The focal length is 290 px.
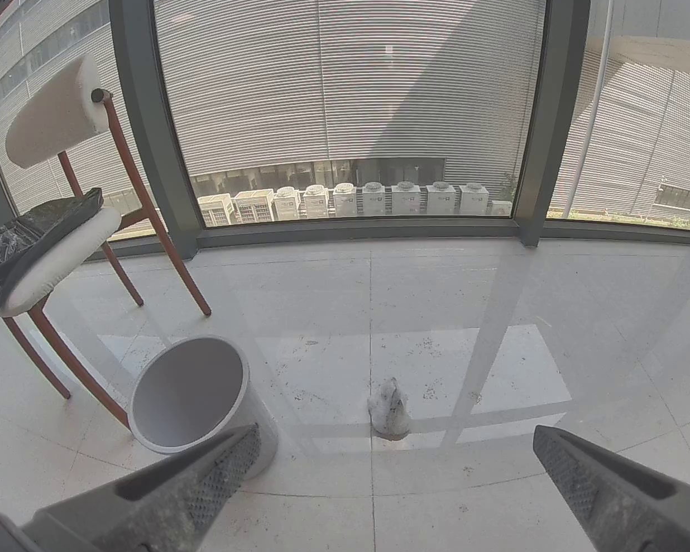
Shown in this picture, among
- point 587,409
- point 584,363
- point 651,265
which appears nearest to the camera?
point 587,409

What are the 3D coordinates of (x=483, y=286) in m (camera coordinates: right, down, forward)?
(0.455, 0.033, 0.880)

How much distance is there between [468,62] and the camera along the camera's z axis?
0.814 meters

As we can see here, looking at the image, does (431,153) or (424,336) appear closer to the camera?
(424,336)

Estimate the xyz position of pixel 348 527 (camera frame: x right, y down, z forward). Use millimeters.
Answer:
(-13, 457, 425)

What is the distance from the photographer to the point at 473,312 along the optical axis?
2.629 ft

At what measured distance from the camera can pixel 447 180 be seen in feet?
3.589

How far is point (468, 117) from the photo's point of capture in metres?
0.931

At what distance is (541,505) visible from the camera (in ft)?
1.204

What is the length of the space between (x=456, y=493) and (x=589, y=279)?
0.903 metres

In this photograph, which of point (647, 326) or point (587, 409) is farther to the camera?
point (647, 326)

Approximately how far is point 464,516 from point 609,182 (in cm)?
144.7

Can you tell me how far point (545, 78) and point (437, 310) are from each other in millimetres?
903

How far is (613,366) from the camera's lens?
0.550m

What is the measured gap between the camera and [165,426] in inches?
18.48

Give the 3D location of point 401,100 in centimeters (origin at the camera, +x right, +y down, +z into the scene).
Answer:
(17.9, -62.6, 93.0)

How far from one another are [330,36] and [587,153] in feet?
3.642

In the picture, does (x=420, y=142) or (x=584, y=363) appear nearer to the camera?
(x=584, y=363)

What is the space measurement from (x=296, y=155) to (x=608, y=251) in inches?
54.69

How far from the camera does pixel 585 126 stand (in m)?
0.834

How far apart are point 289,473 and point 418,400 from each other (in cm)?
32.6

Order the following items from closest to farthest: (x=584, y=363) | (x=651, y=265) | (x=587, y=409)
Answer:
(x=587, y=409)
(x=584, y=363)
(x=651, y=265)

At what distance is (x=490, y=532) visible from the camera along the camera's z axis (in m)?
0.359
